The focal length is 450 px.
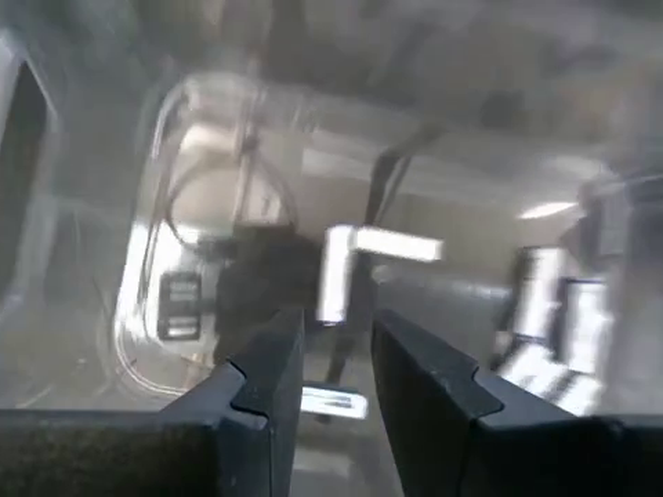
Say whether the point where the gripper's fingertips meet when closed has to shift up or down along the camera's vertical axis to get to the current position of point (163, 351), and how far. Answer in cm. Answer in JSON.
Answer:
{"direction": "down", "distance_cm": 2.8}

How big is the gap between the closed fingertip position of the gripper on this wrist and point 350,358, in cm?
11.3

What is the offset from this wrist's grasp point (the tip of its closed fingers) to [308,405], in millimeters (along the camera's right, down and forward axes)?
(-12, 55, 103)

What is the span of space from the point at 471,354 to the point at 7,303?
221 mm

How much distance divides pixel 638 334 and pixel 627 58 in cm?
14.8

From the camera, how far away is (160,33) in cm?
20.3

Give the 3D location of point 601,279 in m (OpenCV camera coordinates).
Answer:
(0.141, 0.016, 0.246)

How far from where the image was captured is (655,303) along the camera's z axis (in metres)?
0.251

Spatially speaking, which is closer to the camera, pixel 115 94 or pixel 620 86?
pixel 115 94

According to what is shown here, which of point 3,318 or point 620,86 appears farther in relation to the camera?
point 620,86

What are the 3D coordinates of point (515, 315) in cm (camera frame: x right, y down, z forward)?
(9.3, 3.4, 23.6)

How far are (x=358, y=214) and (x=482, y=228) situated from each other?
0.214 feet

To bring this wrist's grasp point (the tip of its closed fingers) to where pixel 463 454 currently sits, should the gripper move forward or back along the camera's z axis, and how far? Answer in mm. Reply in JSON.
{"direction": "back", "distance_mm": 49}

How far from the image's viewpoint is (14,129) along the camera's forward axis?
18.9 cm

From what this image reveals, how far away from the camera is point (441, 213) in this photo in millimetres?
229

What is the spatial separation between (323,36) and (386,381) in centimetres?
18.3

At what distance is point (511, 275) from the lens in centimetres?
23.6

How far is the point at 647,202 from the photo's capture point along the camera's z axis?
25.3 cm

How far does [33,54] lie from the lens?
191 millimetres

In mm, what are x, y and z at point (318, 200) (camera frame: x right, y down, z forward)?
(-7, -23, 216)

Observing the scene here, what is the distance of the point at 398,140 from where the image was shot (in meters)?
0.226

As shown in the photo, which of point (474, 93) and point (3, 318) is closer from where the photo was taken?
point (3, 318)

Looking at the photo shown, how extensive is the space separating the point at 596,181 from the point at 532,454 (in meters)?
0.240

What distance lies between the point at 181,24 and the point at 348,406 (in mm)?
199

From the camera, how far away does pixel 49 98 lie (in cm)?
19.2
